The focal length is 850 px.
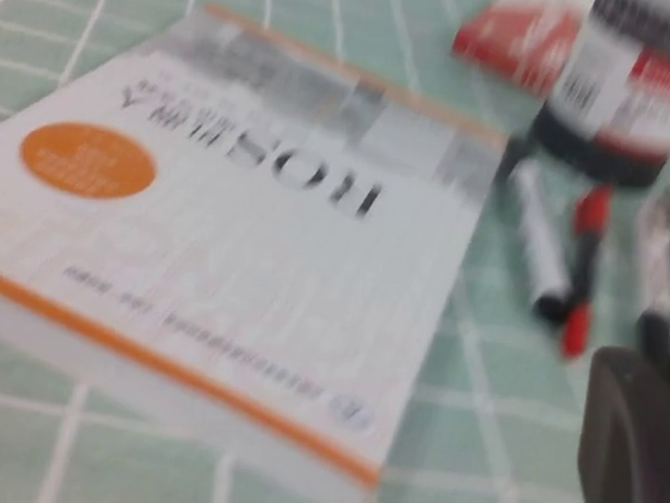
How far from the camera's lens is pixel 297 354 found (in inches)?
12.12

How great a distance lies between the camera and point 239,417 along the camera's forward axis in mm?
280

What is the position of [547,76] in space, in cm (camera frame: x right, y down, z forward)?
(15.1, -12.5, 60.7)

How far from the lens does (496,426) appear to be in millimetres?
333

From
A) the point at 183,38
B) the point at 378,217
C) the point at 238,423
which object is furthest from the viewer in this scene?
the point at 183,38

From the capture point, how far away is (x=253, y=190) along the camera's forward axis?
38.1 centimetres

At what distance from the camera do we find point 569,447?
1.103ft

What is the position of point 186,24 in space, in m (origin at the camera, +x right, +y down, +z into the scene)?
(-0.086, -0.132, 0.495)

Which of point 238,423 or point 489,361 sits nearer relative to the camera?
point 238,423

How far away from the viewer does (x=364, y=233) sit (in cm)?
38.1

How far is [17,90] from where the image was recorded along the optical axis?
1.395ft

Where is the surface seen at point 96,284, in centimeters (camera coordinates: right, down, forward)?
(-8.4, 1.2, 30.4)

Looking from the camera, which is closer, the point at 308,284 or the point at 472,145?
the point at 308,284

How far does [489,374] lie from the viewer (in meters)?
0.357

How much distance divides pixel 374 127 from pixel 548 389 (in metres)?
0.176

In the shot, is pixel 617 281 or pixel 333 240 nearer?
pixel 333 240

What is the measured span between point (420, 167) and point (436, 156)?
0.019 meters

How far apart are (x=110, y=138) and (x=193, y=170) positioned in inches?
1.54

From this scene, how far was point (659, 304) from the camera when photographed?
41.2 centimetres

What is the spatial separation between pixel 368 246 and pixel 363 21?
1.001 ft

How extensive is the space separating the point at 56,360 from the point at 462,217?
208 millimetres

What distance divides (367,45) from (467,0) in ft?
0.597

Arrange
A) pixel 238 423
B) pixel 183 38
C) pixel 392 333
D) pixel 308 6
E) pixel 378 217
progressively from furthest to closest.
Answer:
pixel 308 6 → pixel 183 38 → pixel 378 217 → pixel 392 333 → pixel 238 423
